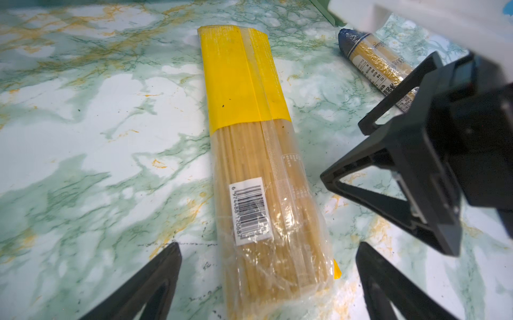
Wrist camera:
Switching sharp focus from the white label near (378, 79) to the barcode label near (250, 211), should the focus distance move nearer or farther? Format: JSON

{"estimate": "nearer"}

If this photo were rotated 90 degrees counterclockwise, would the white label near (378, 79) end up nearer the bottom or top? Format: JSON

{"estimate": "top"}

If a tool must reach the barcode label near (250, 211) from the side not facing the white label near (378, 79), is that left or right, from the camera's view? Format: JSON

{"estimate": "left"}

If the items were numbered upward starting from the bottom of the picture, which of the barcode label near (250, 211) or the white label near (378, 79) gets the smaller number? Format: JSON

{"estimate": "the barcode label"}

